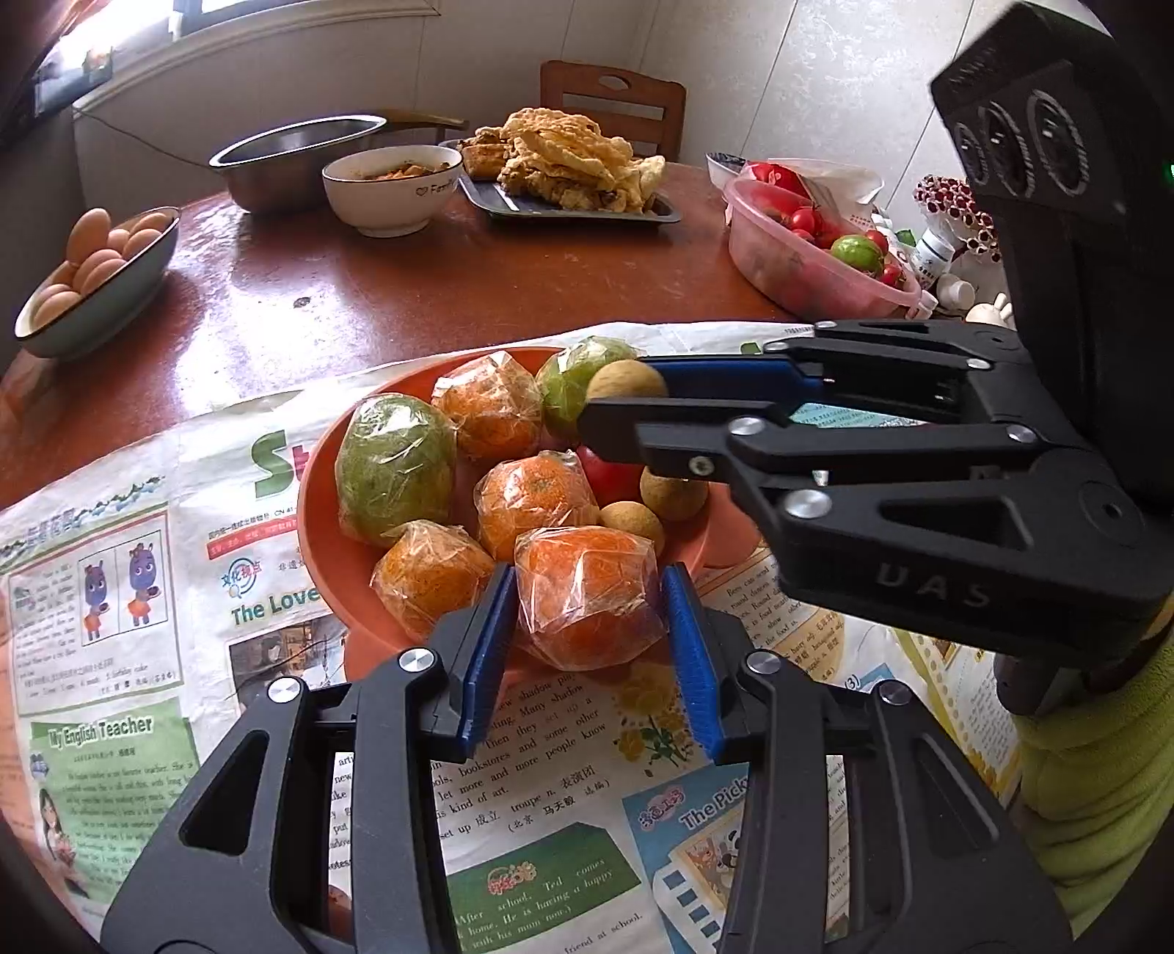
1. Could you check which is nearer to the camera, the smooth matt orange plastic bowl at pixel (719, 538) or the plastic-wrapped orange at pixel (588, 584)? Answer in a sentence.
Pretty sure it's the plastic-wrapped orange.
2. Can I get the width of the plastic-wrapped orange at pixel (588, 584)? Tell me briefly.
Maybe 3.4 centimeters.
3. Please compare the small brown round fruit at pixel (674, 498) and the white bowl at pixel (389, 207) and say which is nearer to the camera. Answer in a sentence.
The small brown round fruit is nearer the lens.
